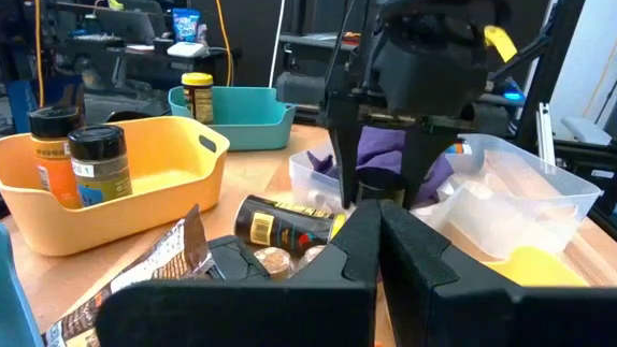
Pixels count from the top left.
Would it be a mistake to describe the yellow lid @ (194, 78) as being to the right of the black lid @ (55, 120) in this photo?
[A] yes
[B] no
B
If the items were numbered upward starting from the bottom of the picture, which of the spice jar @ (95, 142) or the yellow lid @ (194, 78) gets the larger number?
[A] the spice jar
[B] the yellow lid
B
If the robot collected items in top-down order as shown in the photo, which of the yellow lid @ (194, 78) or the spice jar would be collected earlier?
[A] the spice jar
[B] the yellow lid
B
